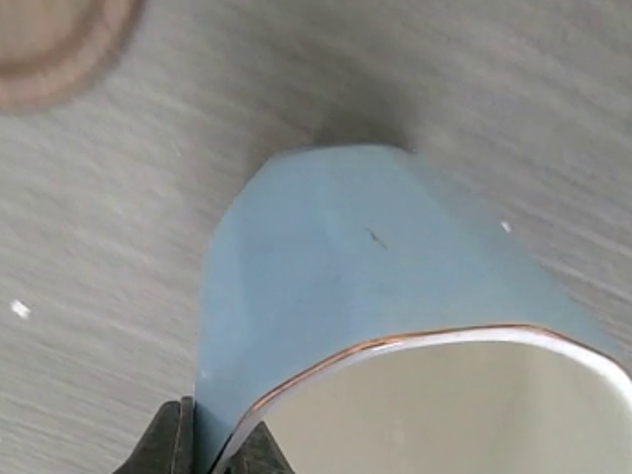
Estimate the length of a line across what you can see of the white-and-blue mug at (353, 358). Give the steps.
Physical span ≈ 7.4 cm
Edge pixels: (197, 376), (599, 330)
Apparent span = sqrt((599 - 197)^2 + (376 - 330)^2) = 405 px
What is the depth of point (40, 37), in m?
0.21
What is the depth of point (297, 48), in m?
0.21
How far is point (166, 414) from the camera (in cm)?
13.8
